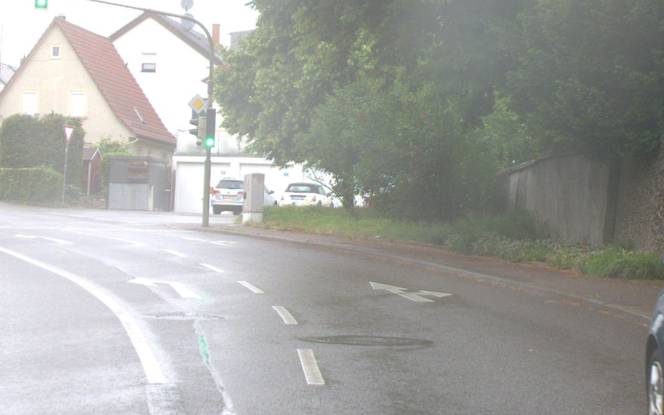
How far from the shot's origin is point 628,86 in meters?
35.3

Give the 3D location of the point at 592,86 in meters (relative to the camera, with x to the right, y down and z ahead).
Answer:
(4.25, -1.97, 33.52)

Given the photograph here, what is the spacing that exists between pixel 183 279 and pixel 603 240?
11.5 metres

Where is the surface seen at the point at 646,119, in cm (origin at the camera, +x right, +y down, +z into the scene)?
(517, -143, 3372)

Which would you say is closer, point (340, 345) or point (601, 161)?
point (340, 345)

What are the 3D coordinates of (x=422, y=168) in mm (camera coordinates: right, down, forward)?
(2243, -969, 50823)

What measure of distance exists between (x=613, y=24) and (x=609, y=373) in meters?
17.8

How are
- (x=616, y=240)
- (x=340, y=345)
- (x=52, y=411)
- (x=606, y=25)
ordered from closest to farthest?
(x=52, y=411)
(x=340, y=345)
(x=606, y=25)
(x=616, y=240)

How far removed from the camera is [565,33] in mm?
34210

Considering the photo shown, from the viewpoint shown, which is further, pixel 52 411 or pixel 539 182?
pixel 539 182

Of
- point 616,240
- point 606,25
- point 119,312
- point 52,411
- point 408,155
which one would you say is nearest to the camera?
point 52,411

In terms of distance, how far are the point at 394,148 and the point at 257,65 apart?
470 inches

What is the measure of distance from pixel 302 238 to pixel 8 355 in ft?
98.0

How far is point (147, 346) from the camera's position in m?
17.5

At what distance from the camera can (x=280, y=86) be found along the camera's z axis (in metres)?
60.3

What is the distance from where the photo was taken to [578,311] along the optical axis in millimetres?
23414

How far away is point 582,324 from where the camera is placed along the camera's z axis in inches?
834

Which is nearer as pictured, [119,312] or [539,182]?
[119,312]

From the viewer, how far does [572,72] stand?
3428 cm

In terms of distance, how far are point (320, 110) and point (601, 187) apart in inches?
833

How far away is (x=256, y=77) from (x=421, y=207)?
42.3 feet

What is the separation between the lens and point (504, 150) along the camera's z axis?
51721 millimetres

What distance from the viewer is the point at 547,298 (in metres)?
25.7
